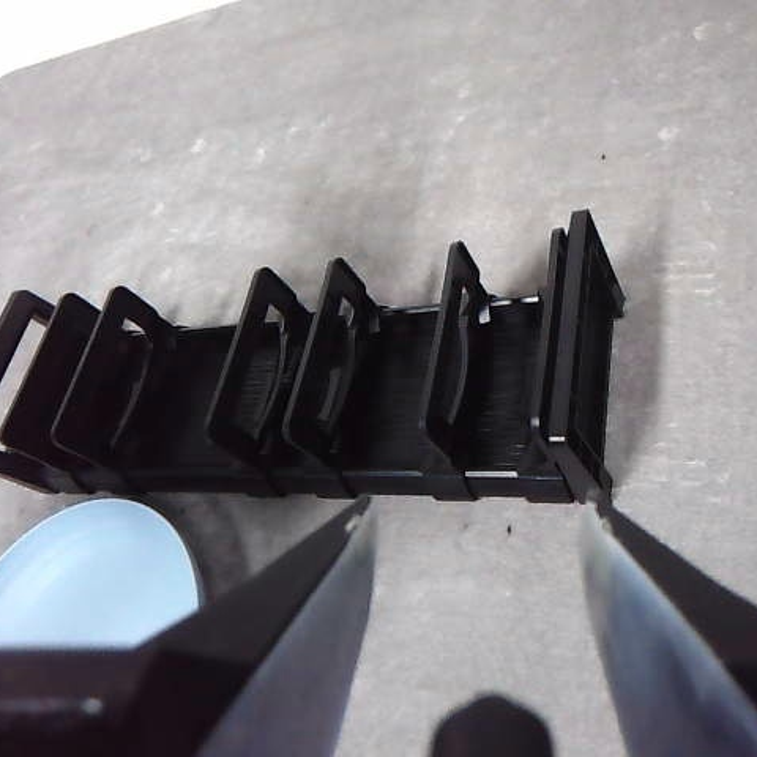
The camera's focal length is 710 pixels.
three-part end effector move to the blue plate at column 82, row 576 = Left: 24.8 centimeters / down: 20.6 centimeters / forward: 25.6 centimeters.
claw tip to the plate rack at column 328, row 380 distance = 27.1 centimeters.
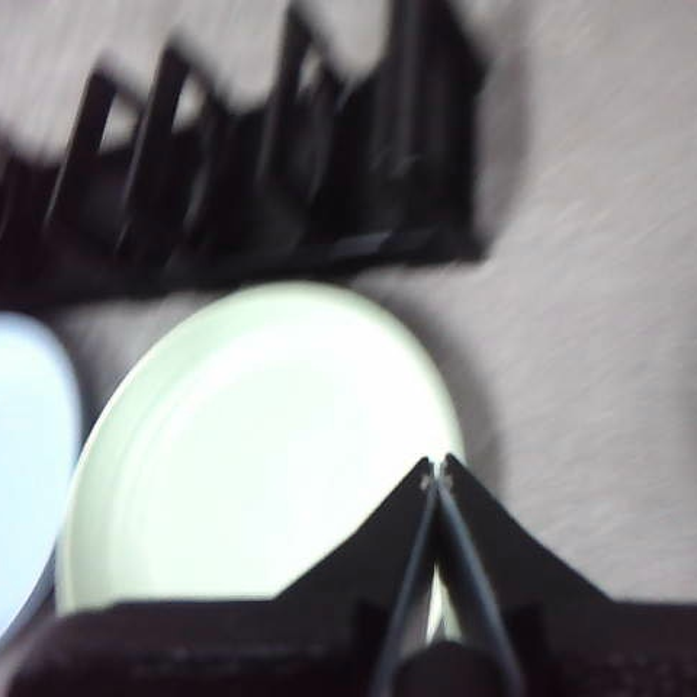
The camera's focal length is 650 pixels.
claw tip to the green plate at column 254, row 452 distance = 20.2 centimeters.
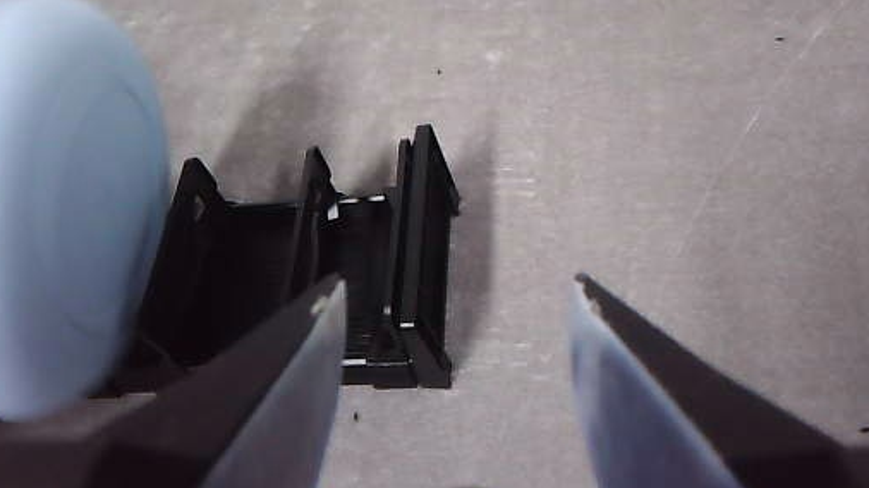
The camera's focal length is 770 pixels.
claw tip to the blue plate at column 42, row 189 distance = 23.8 centimeters.
